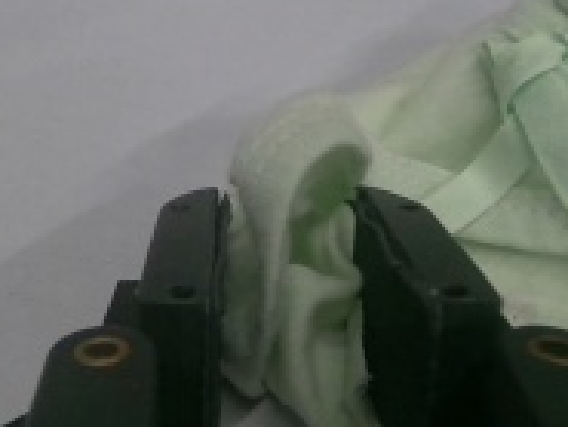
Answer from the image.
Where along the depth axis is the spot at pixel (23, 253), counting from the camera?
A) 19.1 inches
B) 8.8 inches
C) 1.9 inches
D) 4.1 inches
D)
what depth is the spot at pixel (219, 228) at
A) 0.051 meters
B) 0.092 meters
B)
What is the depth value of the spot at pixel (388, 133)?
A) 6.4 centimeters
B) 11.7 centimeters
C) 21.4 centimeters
B)
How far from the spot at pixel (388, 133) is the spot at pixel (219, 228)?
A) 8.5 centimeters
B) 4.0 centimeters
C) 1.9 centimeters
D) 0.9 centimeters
B)
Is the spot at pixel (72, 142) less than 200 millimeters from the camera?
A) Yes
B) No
A)
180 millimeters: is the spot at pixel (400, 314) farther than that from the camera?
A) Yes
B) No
B)
